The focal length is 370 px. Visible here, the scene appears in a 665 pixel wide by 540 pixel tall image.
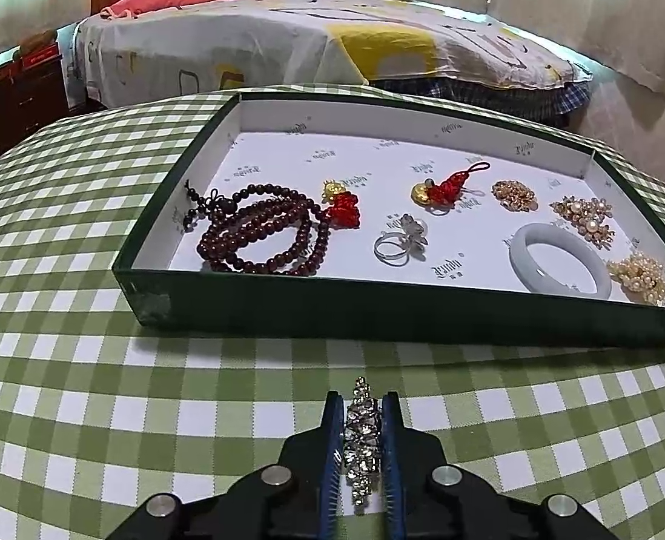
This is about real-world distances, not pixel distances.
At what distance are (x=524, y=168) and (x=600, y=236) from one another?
99 millimetres

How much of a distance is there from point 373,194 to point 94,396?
0.19 meters

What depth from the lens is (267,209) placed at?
0.650ft

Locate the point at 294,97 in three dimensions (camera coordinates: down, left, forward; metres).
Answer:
(-0.140, 0.033, 0.279)

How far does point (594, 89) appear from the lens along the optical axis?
3.974ft

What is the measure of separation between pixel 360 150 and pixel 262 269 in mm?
155

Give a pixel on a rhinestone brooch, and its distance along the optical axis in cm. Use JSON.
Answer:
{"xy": [362, 442], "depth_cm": 11.5}

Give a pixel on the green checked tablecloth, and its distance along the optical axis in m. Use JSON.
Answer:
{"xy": [61, 406], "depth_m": 0.118}

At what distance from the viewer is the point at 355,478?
0.11m

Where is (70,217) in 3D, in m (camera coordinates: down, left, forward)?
(-0.042, 0.180, 0.209)

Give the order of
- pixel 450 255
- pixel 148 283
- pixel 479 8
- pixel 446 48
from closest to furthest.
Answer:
pixel 148 283 → pixel 450 255 → pixel 446 48 → pixel 479 8

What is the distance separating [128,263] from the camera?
0.445ft

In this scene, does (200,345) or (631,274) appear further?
(631,274)

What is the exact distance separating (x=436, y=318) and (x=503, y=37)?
1.35m

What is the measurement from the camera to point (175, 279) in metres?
0.12

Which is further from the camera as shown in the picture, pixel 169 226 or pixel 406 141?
pixel 406 141

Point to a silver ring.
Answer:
(400, 240)

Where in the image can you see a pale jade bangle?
(561, 258)

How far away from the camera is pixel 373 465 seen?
11.0cm

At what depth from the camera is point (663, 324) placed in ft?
0.46

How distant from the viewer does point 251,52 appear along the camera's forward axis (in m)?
0.52
